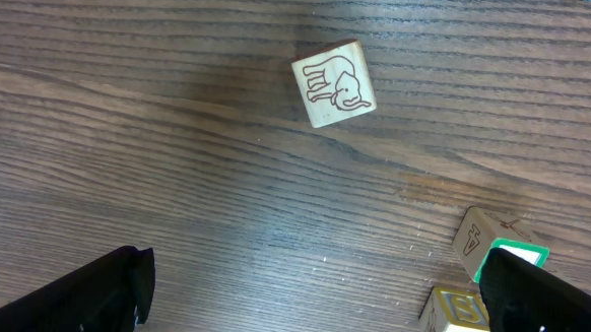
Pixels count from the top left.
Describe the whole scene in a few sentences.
A dark wooden surface with visible grain is seen from above. A small block with an elephant drawing sits near the top, and two more blocks, one with a green-bordered face and one with a yellow-bordered face, are at the lower right. Black gripper fingers show at the bottom left and bottom right corners.
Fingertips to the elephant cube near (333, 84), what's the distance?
7.6 cm
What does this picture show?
It shows a few small toy blocks on a dark wooden surface, viewed from above between two black gripper fingers.
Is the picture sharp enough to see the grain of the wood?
Yes, the grain is clear.
